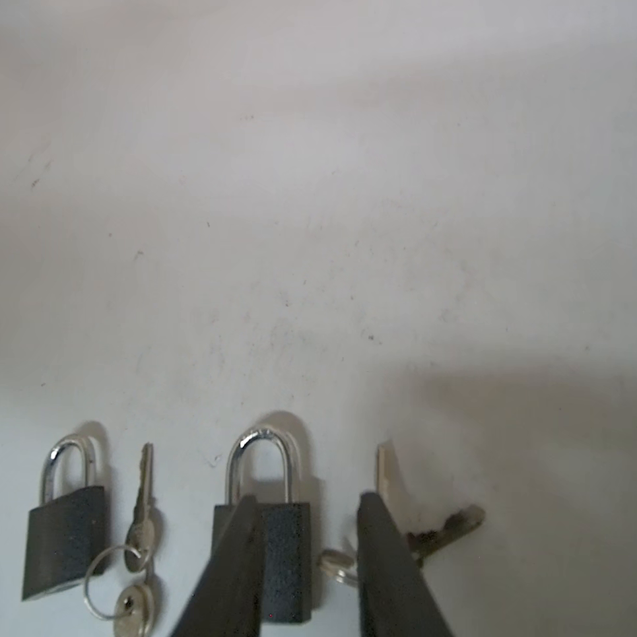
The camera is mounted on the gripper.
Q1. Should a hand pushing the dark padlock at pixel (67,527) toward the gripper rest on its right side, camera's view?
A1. No

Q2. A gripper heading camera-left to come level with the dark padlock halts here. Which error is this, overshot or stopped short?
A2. Stopped short

